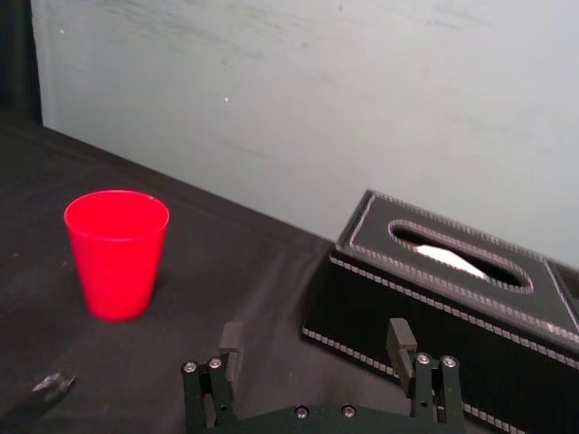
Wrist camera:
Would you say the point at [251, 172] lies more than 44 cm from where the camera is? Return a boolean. True
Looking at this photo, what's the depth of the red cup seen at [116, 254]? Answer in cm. Estimated at 22.1 cm.
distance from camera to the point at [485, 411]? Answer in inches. That's 10.0 in.
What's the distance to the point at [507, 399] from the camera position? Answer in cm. 24.4 cm from the camera.
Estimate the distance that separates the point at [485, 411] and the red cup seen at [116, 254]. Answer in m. Looks like 0.277 m.
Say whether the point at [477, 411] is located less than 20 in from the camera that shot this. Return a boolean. True
